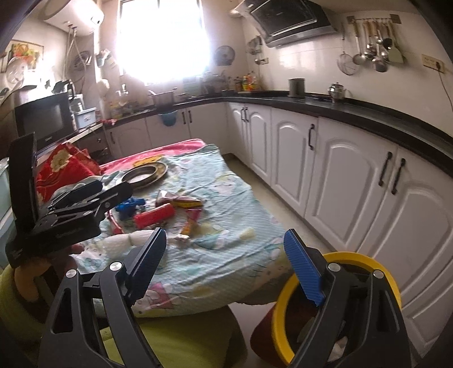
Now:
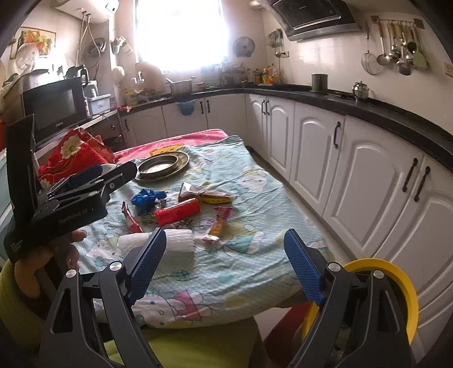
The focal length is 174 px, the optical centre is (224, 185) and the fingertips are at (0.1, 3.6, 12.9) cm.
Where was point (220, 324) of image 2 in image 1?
[193, 313]
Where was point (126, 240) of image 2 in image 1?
[110, 241]
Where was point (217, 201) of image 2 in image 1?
[189, 205]
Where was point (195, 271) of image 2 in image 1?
[168, 265]
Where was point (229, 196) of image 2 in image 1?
[200, 200]
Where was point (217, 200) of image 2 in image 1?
[189, 204]
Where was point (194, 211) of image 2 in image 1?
[169, 214]
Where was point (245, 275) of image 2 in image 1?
[210, 267]
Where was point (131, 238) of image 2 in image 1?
[113, 239]
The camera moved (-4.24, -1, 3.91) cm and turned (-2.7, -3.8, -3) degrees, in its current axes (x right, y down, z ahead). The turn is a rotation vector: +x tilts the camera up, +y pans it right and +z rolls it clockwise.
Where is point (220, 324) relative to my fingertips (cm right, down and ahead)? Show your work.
In image 1: (193, 313)
Lens distortion: too large to triangulate
Depth by eye ~ 19.4 cm
Right of the camera ~ -0.6 cm
Down from the camera ~ 20.3 cm
Offset = (right, down, depth) - fingertips = (-0.6, 20.3, 19.4) - (0.1, 3.6, 12.9) = (-0.7, 16.7, 6.5) cm
Would the fingertips close on that exact spot? no
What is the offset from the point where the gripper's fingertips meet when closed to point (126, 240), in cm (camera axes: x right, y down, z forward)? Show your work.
In image 1: (110, 241)
Lens distortion: too large to triangulate
Depth by eye ~ 25.0 cm
Right of the camera ~ -16.6 cm
Down from the camera ~ 9.3 cm
Offset = (right, down, depth) - fingertips = (-16.6, 9.3, 25.0) - (0.1, 3.6, 12.9) = (-16.7, 5.7, 12.1) cm
Would the fingertips close on that exact spot? no
